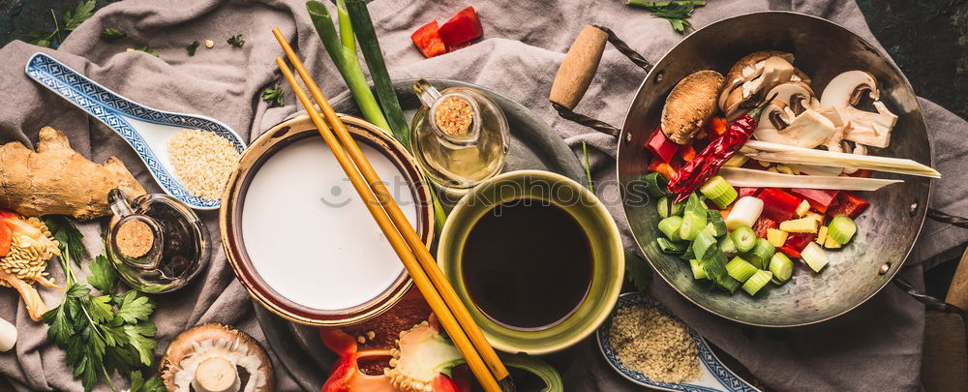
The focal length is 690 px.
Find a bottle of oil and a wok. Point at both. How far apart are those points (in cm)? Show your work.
Bottle of oil: at (458, 136), depth ≈ 34.9 cm
Wok: at (821, 67), depth ≈ 41.4 cm
Gap in the image plane ≈ 22.0 cm
Depth gap = 41.4 − 34.9 = 6.5 cm
Distance = √(gap in the image plane² + depth gap²) = √(22.0² + 6.5²) = 22.9 cm
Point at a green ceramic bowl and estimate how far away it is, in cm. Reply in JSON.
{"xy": [582, 215], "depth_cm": 35.5}
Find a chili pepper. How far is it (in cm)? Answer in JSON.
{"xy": [715, 155], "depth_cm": 38.7}
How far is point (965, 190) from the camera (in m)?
0.42
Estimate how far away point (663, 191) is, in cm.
40.7
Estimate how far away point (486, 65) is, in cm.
43.0
